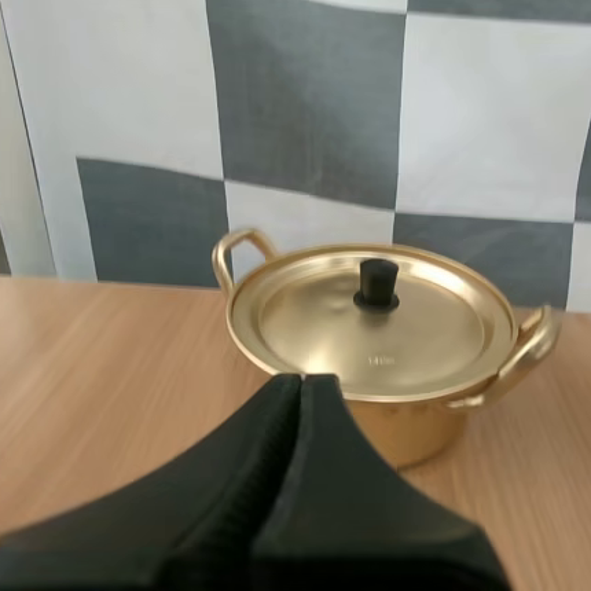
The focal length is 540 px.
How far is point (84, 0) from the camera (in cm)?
43.6
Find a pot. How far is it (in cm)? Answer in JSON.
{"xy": [425, 344], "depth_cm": 27.9}
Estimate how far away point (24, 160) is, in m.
0.512
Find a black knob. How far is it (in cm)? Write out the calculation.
Pixel: (375, 296)
Edges: (376, 259), (376, 311)
Span in the image = 311 - 259 = 52 px
Actual span ≈ 3.0 cm
Depth = focal length × actual span / span in the image = 540 × 3.0 / 52 = 31.2 cm
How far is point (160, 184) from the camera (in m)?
0.505
